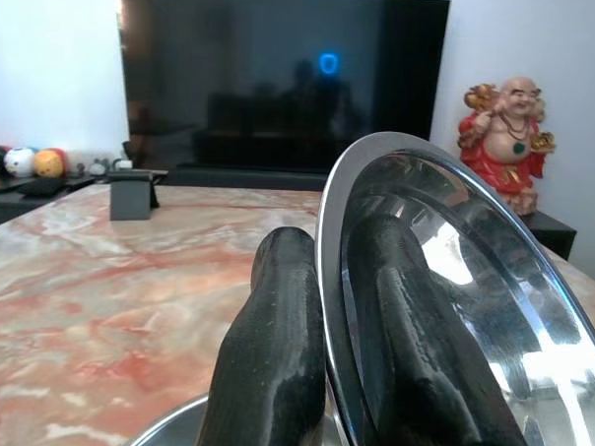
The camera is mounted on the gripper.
The camera is separated from the surface at (x=202, y=336) by 37 cm.
Along the camera's viewing axis, the surface at (x=503, y=356) is 17 cm out.
From where the picture was taken, the surface at (x=363, y=429) is about 6 cm away.
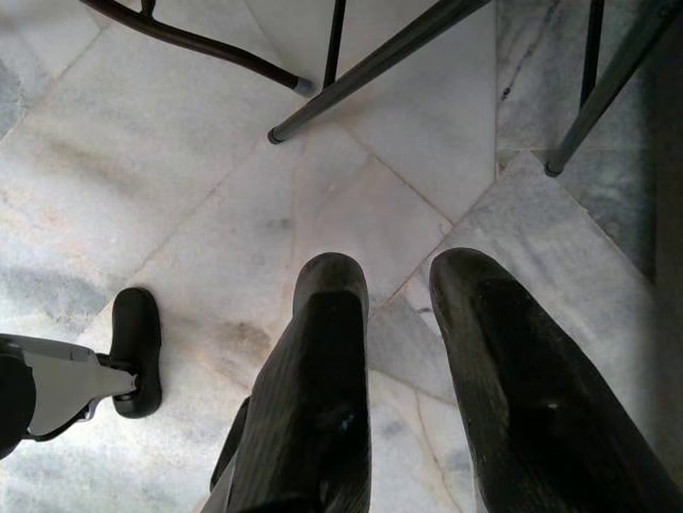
The camera is separated from the surface at (x=486, y=232) by 66 cm.
Along the camera's viewing axis, the surface at (x=167, y=65) is 70 cm out.
From where the picture was taken, the surface at (x=312, y=93) is about 68 cm away.
